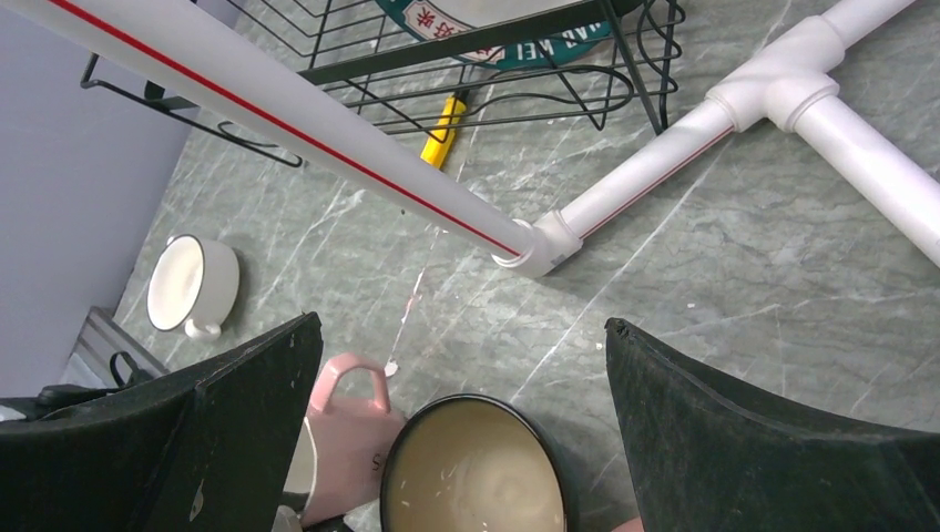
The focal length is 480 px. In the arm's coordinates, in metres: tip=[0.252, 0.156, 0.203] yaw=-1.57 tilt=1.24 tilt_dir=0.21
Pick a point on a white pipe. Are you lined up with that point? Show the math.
White pipe: pixel (896, 185)
Spot straight below the gripper: (628, 373)
Gap right in the picture ≈ 0.148 m
Gap up in the picture ≈ 0.084 m
Picture right, in the arm's axes = (cos(yaw), sin(yaw)) = (cos(-1.57), sin(-1.57)) = (0.001, -1.000)
Picture up, in the arm's axes = (-sin(yaw), cos(yaw)) = (1.000, 0.001)
Move = gap right · picture right + gap up · picture up = 0.148 · (0.001, -1.000) + 0.084 · (1.000, 0.001) = (0.084, -0.148) m
Target = tip + move = (0.252, 0.156) + (0.084, -0.148) = (0.336, 0.008) m
Length of the move = √(0.084² + (-0.148)²) = 0.170 m
Lined up (within 0.02 m)? 0.170 ≥ 0.02, so no
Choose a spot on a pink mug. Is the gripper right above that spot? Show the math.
Pink mug: pixel (350, 429)
Spot straight below the gripper: (628, 373)
Gap right in the picture ≈ -0.146 m
Gap up in the picture ≈ -0.034 m
Picture right, in the arm's axes = (cos(yaw), sin(yaw)) = (cos(-1.57), sin(-1.57)) = (0.001, -1.000)
Picture up, in the arm's axes = (-sin(yaw), cos(yaw)) = (1.000, 0.001)
Move = gap right · picture right + gap up · picture up = -0.146 · (0.001, -1.000) + (-0.034) · (1.000, 0.001) = (-0.034, 0.146) m
Target = tip + move = (0.252, 0.156) + (-0.034, 0.146) = (0.218, 0.302) m
Length of the move = √((-0.034)² + 0.146²) = 0.150 m
Lined up (within 0.02 m)? 0.150 ≥ 0.02, so no
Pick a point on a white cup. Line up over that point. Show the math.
White cup: pixel (210, 279)
Spot straight below the gripper: (628, 373)
Gap right in the picture ≈ -0.405 m
Gap up in the picture ≈ 0.108 m
Picture right, in the arm's axes = (cos(yaw), sin(yaw)) = (cos(-1.57), sin(-1.57)) = (0.001, -1.000)
Picture up, in the arm's axes = (-sin(yaw), cos(yaw)) = (1.000, 0.001)
Move = gap right · picture right + gap up · picture up = -0.405 · (0.001, -1.000) + 0.108 · (1.000, 0.001) = (0.108, 0.405) m
Target = tip + move = (0.252, 0.156) + (0.108, 0.405) = (0.360, 0.561) m
Length of the move = √(0.108² + 0.405²) = 0.419 m
Lined up before the move (within 0.02 m)? 0.419 ≥ 0.02, so no
